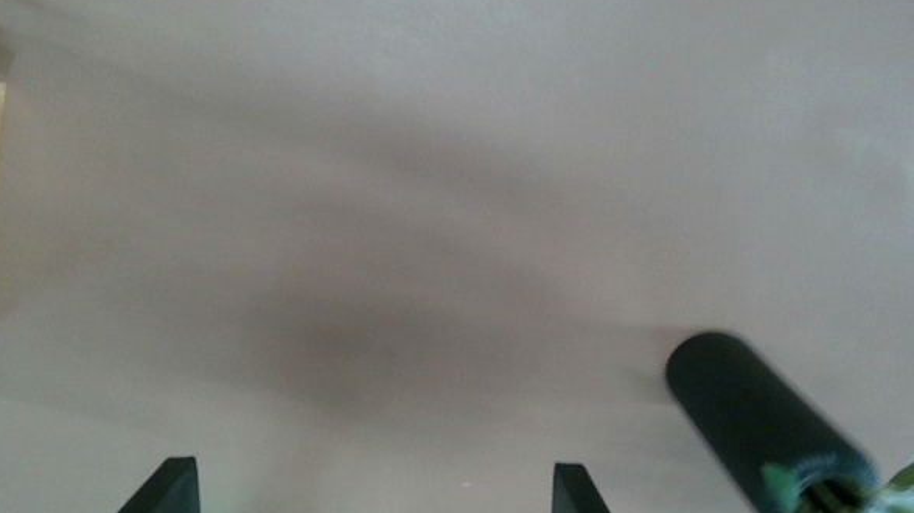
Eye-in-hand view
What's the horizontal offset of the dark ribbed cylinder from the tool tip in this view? Right by 28.7 cm
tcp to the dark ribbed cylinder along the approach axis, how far 32.7 cm
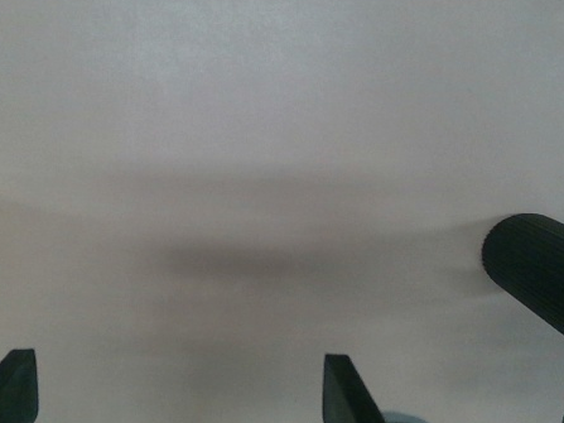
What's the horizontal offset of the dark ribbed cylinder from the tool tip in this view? Right by 31.6 cm
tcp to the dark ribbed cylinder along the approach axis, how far 25.9 cm
